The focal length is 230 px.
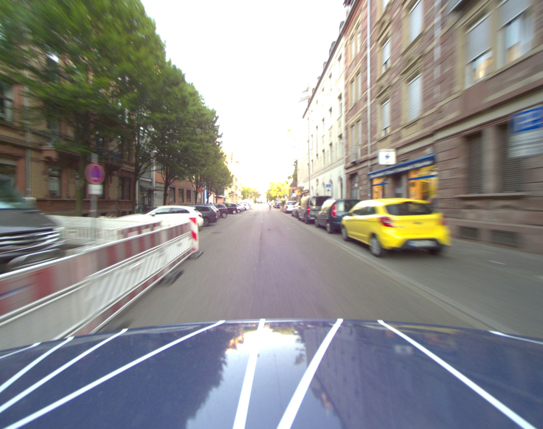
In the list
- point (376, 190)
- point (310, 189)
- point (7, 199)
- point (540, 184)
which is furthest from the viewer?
point (310, 189)

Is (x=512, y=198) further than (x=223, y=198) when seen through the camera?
No

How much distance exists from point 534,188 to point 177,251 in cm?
891

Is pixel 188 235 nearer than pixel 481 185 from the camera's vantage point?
Yes

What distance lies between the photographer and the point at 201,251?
8.26 metres

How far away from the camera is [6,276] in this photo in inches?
153

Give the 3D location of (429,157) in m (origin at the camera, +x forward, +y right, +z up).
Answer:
(9.58, 6.46, 2.34)

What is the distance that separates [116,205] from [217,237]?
1410 centimetres

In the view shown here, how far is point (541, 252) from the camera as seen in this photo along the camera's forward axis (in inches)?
225

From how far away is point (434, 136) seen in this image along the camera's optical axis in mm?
9160

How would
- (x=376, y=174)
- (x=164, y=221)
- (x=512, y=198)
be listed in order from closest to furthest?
1. (x=512, y=198)
2. (x=164, y=221)
3. (x=376, y=174)

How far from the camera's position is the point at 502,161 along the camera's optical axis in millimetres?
6781

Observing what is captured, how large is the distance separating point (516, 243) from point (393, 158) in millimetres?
6610

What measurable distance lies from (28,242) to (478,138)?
12.1 meters

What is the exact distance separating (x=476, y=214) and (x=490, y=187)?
0.93 metres

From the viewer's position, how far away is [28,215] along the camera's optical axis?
5073 millimetres

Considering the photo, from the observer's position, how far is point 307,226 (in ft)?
48.2

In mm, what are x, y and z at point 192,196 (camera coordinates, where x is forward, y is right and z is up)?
(40967, -14503, 3252)

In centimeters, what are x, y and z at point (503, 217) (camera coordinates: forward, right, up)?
(665, 645, -7)

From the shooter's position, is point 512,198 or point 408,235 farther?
point 512,198

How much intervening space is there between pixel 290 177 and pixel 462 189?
4817 centimetres

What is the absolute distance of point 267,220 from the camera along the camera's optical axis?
69.5 ft

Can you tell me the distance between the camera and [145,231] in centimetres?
584
